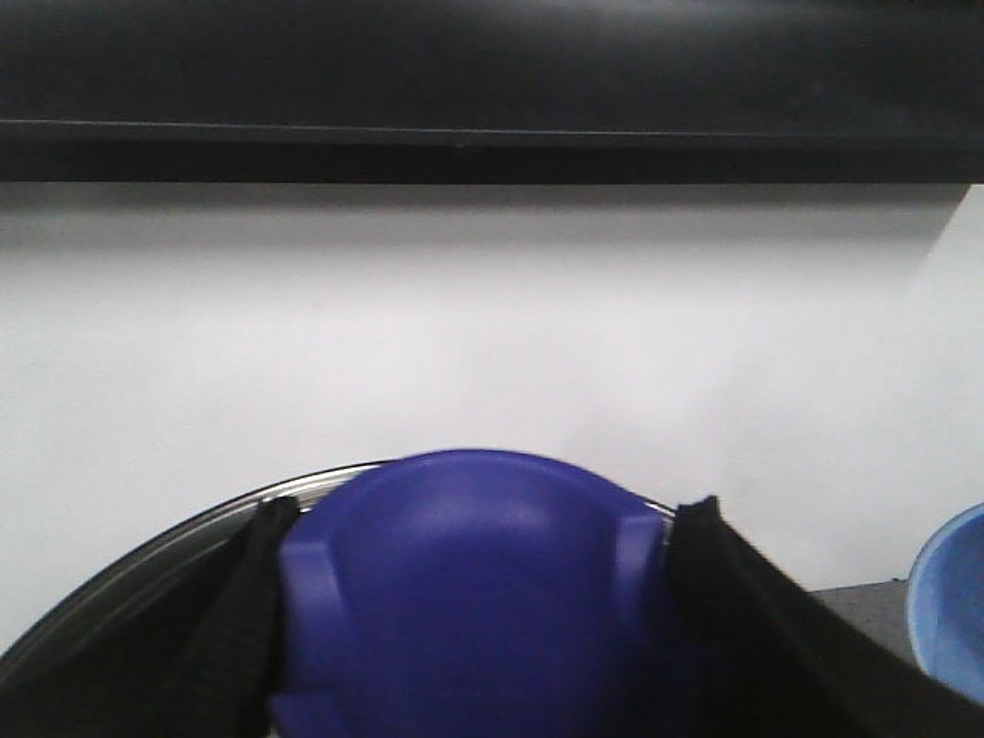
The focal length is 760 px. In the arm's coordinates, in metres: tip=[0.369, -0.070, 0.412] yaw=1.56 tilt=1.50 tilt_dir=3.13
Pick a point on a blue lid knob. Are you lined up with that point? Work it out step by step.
Blue lid knob: pixel (475, 617)
Going straight down, the gripper lands at: (490, 554)
Gap right in the image: about -0.002 m
Gap up in the image: about -0.011 m
Image right, in the arm's axes = (cos(yaw), sin(yaw)) = (cos(1.56), sin(1.56)) = (0.011, 1.000)
Image up, in the arm's axes = (-sin(yaw), cos(yaw)) = (-1.000, 0.011)
Move = gap right * image right + gap up * image up = -0.002 * (0.011, 1.000) + (-0.011) * (-1.000, 0.011) = (0.011, -0.002) m
Goal = tip + move = (0.369, -0.070) + (0.011, -0.002) = (0.380, -0.072) m
Length of the move = sqrt(0.011^2 + (-0.002)^2) = 0.011 m
Lined up (within 0.02 m)? 0.011 < 0.02, so yes
